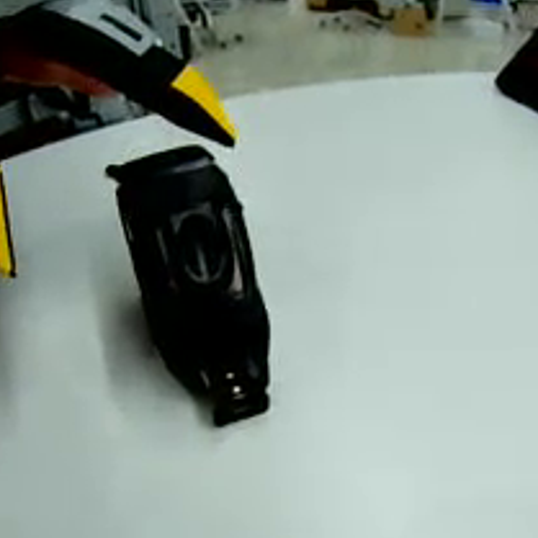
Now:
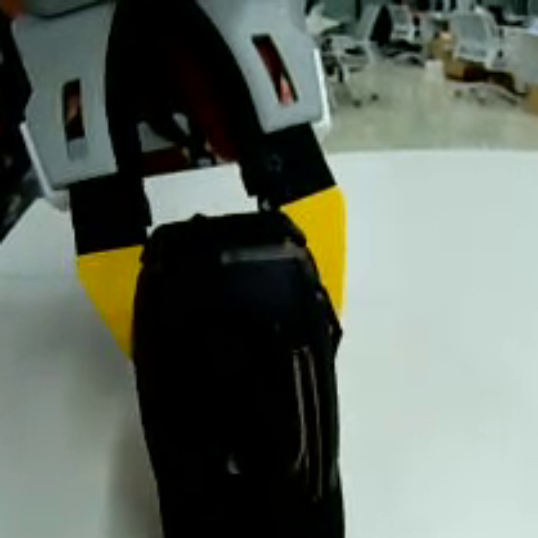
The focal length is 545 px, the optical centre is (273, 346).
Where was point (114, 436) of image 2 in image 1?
[93, 325]
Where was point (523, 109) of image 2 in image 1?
[389, 32]
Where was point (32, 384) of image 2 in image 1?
[17, 308]
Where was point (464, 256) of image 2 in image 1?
[326, 168]
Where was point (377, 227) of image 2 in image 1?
[256, 156]
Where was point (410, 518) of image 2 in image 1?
[307, 334]
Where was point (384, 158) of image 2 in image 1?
[247, 99]
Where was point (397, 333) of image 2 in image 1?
[281, 226]
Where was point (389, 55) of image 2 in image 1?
out of view
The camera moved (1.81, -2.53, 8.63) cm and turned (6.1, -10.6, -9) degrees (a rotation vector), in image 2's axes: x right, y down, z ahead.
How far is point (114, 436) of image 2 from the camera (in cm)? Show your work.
In image 1: (93, 325)
Lens distortion: too large to triangulate
Depth ≈ 19.5 cm
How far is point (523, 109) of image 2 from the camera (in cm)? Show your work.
In image 1: (389, 32)
Lens distortion: too large to triangulate
Depth ≈ 334.3 cm
